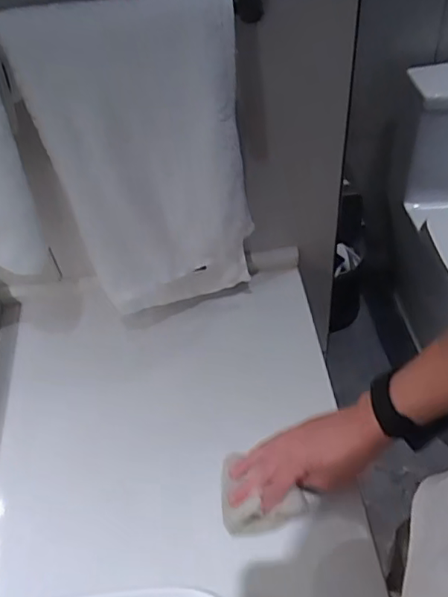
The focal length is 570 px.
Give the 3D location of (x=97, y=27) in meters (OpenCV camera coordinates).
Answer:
(-0.099, -0.214, 0.450)

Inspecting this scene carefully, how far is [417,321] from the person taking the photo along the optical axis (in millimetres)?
1672

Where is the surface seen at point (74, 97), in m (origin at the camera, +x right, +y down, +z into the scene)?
(-0.128, -0.173, 0.489)

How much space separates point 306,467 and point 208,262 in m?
0.269

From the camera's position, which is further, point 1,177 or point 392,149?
point 392,149

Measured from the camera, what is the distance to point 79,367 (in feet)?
2.388

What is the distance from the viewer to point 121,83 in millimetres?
482

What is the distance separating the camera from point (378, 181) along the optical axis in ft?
4.959

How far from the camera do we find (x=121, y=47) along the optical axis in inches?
18.27

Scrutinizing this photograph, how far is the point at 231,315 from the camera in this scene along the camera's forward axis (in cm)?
77.7

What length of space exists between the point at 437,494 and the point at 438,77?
0.983 metres

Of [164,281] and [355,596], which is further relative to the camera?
[164,281]

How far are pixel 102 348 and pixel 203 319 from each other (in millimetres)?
140

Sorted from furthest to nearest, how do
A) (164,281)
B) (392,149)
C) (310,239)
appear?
1. (392,149)
2. (310,239)
3. (164,281)

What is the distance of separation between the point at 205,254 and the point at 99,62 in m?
0.263

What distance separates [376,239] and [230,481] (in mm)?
1164

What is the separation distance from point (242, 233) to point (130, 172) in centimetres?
17.7

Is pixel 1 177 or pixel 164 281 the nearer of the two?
pixel 1 177

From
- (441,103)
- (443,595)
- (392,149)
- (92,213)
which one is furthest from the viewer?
(392,149)

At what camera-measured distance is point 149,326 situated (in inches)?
29.51

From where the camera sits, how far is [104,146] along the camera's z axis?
52.8 centimetres

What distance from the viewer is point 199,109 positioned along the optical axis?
51.8cm

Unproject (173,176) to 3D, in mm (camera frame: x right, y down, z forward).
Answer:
(-51, -122, 568)
